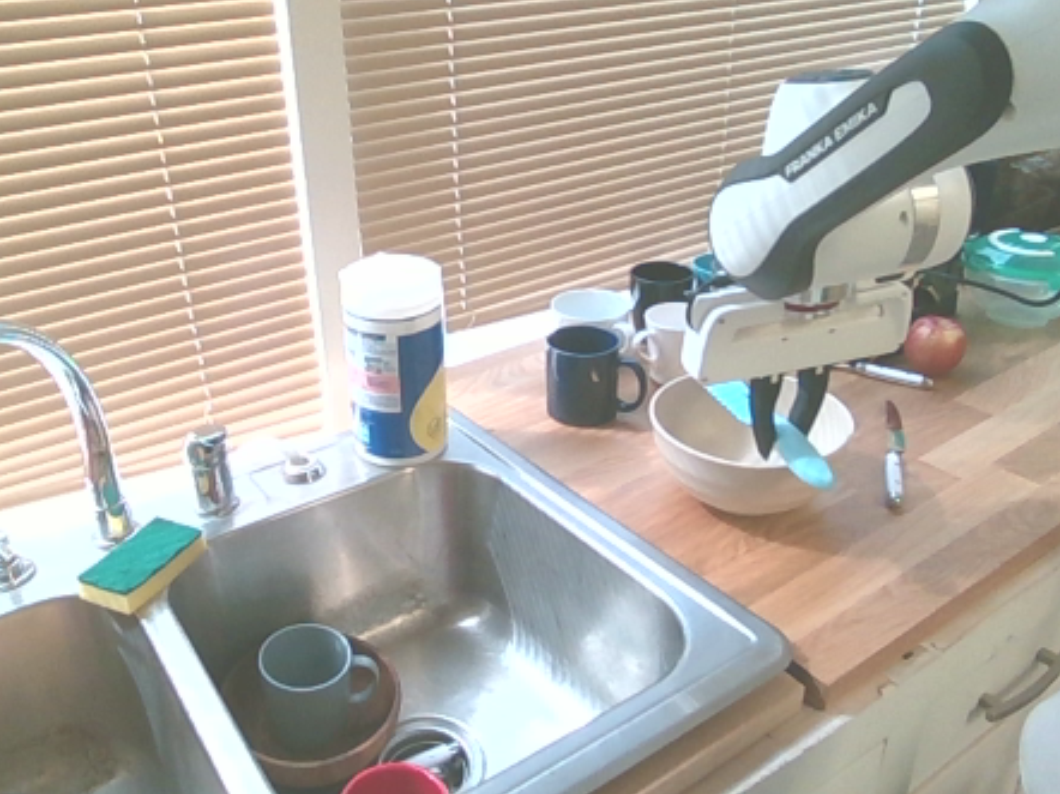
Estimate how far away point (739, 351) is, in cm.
80.0
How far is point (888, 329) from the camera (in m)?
0.82
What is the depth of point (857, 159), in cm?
54.4
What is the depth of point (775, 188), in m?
0.61
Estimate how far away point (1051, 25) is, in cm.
45.2
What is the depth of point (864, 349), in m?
0.82
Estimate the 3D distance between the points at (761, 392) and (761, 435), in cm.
5.0
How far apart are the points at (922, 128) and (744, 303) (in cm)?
29.3
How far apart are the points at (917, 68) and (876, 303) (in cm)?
35.3
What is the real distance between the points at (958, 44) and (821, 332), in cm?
36.6
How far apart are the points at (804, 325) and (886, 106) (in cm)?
31.5
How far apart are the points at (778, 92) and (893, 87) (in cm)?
21.7
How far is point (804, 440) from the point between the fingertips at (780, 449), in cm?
2.4
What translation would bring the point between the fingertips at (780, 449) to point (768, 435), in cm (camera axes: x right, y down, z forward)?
-2.0, -1.6, -2.6
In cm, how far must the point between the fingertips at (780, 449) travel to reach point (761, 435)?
3.8
